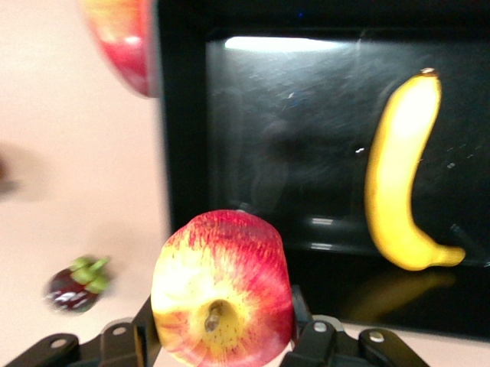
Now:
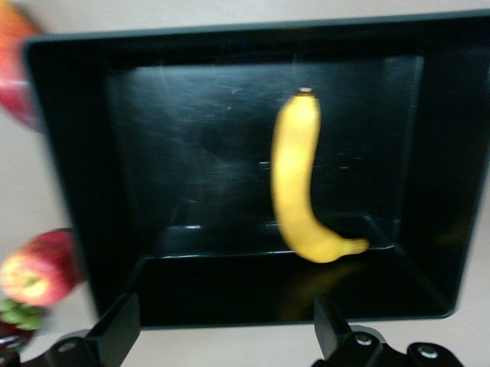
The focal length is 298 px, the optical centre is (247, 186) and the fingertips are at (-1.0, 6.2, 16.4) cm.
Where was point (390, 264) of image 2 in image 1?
[484, 283]
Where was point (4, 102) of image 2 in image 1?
[115, 61]
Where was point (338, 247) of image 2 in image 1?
[431, 254]
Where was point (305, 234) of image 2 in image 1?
[399, 234]
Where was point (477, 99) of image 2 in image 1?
out of view
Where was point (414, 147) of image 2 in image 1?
out of view
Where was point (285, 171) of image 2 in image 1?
[392, 159]
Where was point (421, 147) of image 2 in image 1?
out of view
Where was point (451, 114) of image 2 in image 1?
out of view
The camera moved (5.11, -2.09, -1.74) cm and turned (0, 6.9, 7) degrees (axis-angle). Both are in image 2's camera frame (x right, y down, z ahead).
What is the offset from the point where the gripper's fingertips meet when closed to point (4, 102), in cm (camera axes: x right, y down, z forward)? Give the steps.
In image 1: (115, 61)
Lens distortion: small
Corrected for the turn = (115, 61) rotated by (0, -6.9, -7) degrees = (54, 73)
Parallax in x = 54 − 4 = 50 px
Pixels from centre = 54 − 247 = -193 px
Depth = (focal length × move right − pixels from centre × move ahead) / parallax = (298 × 5.11 − (-193) × (-1.74)) / 50 = (1522.78 − 335.82) / 50 = 1186.96 / 50 = 23.7 cm
Right of the camera ≈ -19.5 cm
Down from the camera ≈ -6.7 cm
From the fingertips = (right, down, depth) − fingertips = (-19.5, -6.7, 23.7) − (-1.0, 6.2, 16.4) = (-18.5, -12.9, 7.3) cm
Between the fingers? no
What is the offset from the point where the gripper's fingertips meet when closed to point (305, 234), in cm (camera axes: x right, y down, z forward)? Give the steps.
In image 1: (399, 234)
Lens distortion: small
Corrected for the turn = (399, 234) rotated by (0, -6.9, -7) degrees = (361, 216)
Parallax in x = 361 − 305 = 56 px
Pixels from centre = 361 − 247 = 114 px
Depth = (focal length × move right − pixels from centre × move ahead) / parallax = (298 × 5.11 − 114 × (-1.74)) / 56 = (1522.78 − (-198.36)) / 56 = 1721.14 / 56 = 30.7 cm
Right of the camera = (x − centre x) × depth / focal length = (305 − 247) × 30.7 / 298 = 6.0 cm
Down from the camera = (y − centre y) × depth / focal length = (234 − 186) × 30.7 / 298 = 4.9 cm
From the fingertips = (right, down, depth) − fingertips = (6.0, 4.9, 30.7) − (-1.0, 6.2, 16.4) = (7.0, -1.3, 14.3) cm
Between the fingers? no
